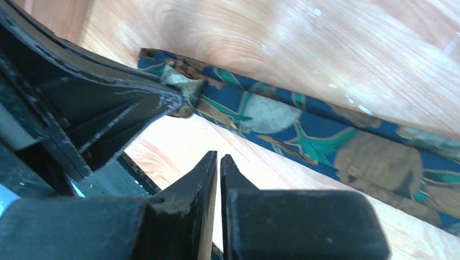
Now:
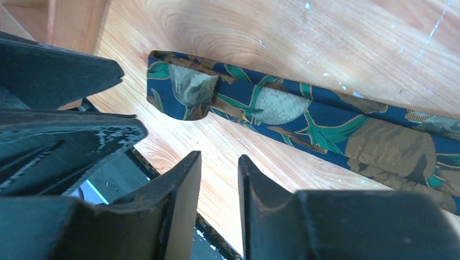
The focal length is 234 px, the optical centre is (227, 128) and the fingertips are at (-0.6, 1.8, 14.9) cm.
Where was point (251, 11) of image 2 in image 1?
[255, 14]
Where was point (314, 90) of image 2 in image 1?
[308, 100]
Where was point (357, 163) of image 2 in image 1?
[346, 175]
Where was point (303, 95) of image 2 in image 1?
[295, 105]
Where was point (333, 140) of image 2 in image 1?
[323, 152]
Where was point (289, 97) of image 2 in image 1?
[279, 106]
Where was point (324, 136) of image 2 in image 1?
[314, 147]
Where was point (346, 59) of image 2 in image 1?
[356, 71]
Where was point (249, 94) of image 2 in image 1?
[238, 101]
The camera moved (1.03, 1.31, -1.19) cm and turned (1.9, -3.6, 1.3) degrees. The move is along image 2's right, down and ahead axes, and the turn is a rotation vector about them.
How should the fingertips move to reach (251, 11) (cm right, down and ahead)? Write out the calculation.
Same point in image 1: (255, 14)
Lens distortion: small
Without the rotation = (255, 14) rotated by (-1.9, 3.6, -1.3) degrees = (267, 22)
Shift in x = 267 - 251 = 16 px
Pixels from centre = 267 - 227 = 40 px
Depth = (focal length * move right - pixels from centre * move ahead) / shift = (234 * 1.03 - 40 * (-1.19)) / 16 = (241.02 - (-47.6)) / 16 = 288.62 / 16 = 18.0 cm
Right of the camera: about 1.9 cm
Down from the camera: about -9.1 cm
From the fingertips = (right, down, depth) - fingertips = (1.9, -9.1, 18.0) - (-0.6, 1.8, 14.9) = (2.5, -10.9, 3.1) cm
Is that point where the fingertips would close? no
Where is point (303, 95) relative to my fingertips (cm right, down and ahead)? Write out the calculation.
Same point in image 1: (295, 105)
Lens distortion: small
Without the rotation = (295, 105) rotated by (-1.9, 3.6, -1.3) degrees = (311, 111)
Shift in y = 111 - 95 = 16 px
Pixels from centre = 111 - 128 = -17 px
Depth = (focal length * move down - pixels from centre * move ahead) / shift = (234 * 1.31 - (-17) * (-1.19)) / 16 = (306.54 - 20.23) / 16 = 286.31 / 16 = 17.9 cm
Right of the camera = (x - centre x) * depth / focal length = (303 - 227) * 17.9 / 234 = 5.8 cm
Down from the camera = (y - centre y) * depth / focal length = (95 - 128) * 17.9 / 234 = -2.5 cm
From the fingertips = (right, down, depth) - fingertips = (5.8, -2.5, 17.9) - (-0.6, 1.8, 14.9) = (6.4, -4.3, 3.0) cm
Is that point where the fingertips would close? no
